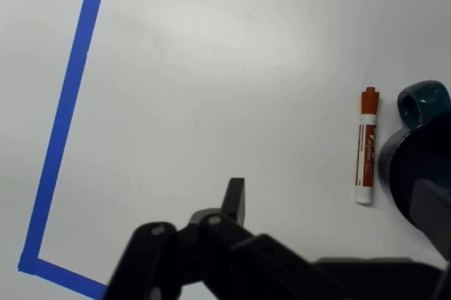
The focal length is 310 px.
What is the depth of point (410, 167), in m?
0.314
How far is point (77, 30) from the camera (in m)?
0.390
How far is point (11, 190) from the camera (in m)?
0.416
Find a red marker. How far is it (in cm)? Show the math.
Position in the image: (366, 153)
Opposite edges: (362, 204), (370, 87)
Size in pixels = √((370 - 362)² + (204 - 87)²) = 117 px
Actual size ≈ 12.4 cm
Depth = focal length × actual size / size in pixels = 310 × 12.4 / 117 = 32.9 cm
